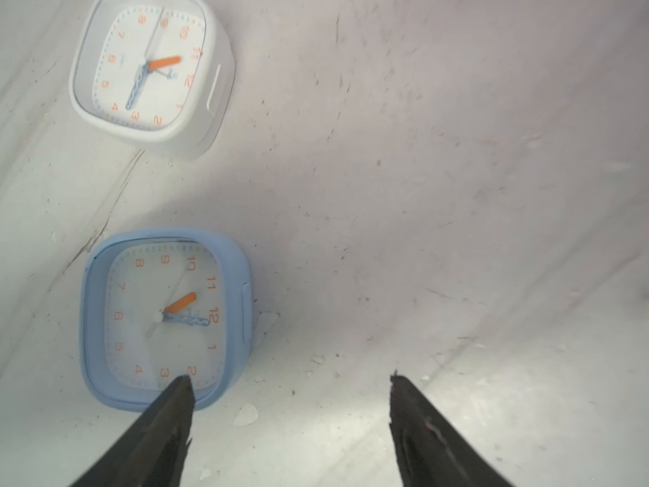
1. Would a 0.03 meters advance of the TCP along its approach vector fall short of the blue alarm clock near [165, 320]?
yes
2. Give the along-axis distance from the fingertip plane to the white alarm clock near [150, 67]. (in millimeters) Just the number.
141
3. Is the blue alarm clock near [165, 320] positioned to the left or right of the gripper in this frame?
left
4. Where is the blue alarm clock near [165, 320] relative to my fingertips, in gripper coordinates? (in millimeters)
left 73, down 24, forward 59
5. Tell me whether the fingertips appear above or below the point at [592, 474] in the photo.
above
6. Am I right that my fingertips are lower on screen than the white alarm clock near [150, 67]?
yes
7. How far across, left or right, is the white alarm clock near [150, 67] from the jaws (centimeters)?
left 9.1
